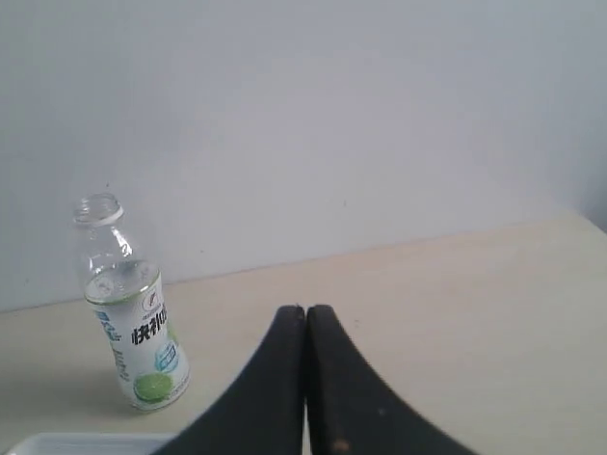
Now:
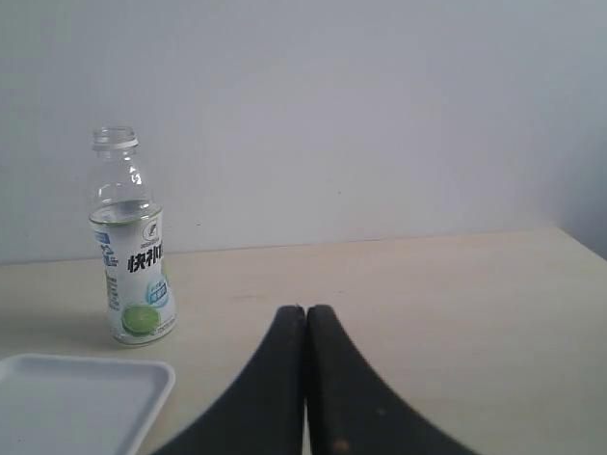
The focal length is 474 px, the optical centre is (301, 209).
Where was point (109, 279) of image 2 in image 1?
[115, 351]
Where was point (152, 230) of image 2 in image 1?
[152, 300]
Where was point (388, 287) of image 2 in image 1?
[406, 310]
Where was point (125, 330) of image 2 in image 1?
[139, 399]
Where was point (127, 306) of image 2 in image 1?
[137, 376]
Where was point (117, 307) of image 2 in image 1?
[127, 377]
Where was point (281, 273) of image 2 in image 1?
[293, 300]
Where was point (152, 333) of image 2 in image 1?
[167, 397]
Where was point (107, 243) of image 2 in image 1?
[107, 320]
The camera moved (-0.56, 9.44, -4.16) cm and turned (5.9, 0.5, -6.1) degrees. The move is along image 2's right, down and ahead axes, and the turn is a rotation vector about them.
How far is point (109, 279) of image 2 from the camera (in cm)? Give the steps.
In image 1: (115, 351)
Lens distortion: small
Corrected for the turn = (115, 351) rotated by (-5.9, -0.5, 6.1) degrees = (86, 385)
Disparity in y = 385 - 279 = 106 px
Pixels from centre = 385 - 209 = 176 px
Depth = (focal length × move down - pixels from centre × move ahead) / disparity = (474 × 9.44 - 176 × (-4.16)) / 106 = (4474.56 - (-732.16)) / 106 = 5206.72 / 106 = 49.1 cm
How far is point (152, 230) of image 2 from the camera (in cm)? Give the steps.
In image 1: (152, 300)
Lens distortion: small
Corrected for the turn = (152, 300) rotated by (-5.9, -0.5, 6.1) degrees = (132, 335)
Disparity in y = 335 - 230 = 105 px
Pixels from centre = 335 - 209 = 126 px
Depth = (focal length × move down - pixels from centre × move ahead) / disparity = (474 × 9.44 - 126 × (-4.16)) / 105 = (4474.56 - (-524.16)) / 105 = 4998.72 / 105 = 47.6 cm
